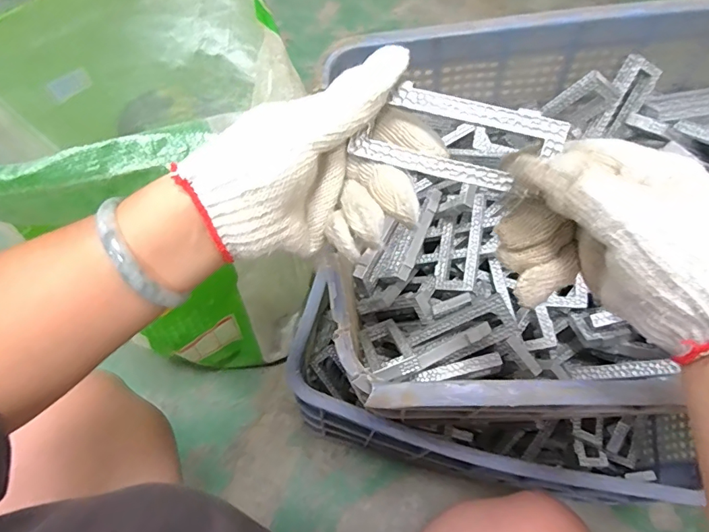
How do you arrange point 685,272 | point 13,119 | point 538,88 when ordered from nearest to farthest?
1. point 685,272
2. point 13,119
3. point 538,88

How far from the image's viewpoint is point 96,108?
1.744ft

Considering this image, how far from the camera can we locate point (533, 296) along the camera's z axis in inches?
10.91

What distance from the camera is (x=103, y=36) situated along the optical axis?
0.458 meters

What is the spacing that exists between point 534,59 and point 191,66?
14.44 inches

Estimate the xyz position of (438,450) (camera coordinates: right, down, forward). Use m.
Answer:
(0.093, 0.205, 0.524)

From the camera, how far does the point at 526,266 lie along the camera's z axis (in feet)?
0.913

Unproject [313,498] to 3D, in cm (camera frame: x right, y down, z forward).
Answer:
(-6.5, 36.5, 73.8)

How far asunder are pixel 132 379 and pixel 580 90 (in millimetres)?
802

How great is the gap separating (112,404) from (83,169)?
25.6 centimetres

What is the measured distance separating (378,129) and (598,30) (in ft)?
1.063

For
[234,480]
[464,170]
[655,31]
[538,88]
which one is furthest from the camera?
[234,480]

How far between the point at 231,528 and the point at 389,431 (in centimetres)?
31.2

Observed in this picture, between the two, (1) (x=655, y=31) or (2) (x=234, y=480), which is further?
(2) (x=234, y=480)

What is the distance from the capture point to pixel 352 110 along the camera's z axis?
246 millimetres

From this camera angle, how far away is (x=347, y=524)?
73.3cm

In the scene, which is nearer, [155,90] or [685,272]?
[685,272]

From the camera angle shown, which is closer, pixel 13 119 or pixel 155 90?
pixel 13 119

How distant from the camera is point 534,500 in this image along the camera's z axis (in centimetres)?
43.0

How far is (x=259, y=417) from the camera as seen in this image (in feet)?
2.610

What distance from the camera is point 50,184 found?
1.177 ft

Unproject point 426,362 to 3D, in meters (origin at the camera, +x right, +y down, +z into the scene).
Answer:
(0.067, 0.089, 0.433)

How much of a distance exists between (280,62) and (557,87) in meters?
0.318
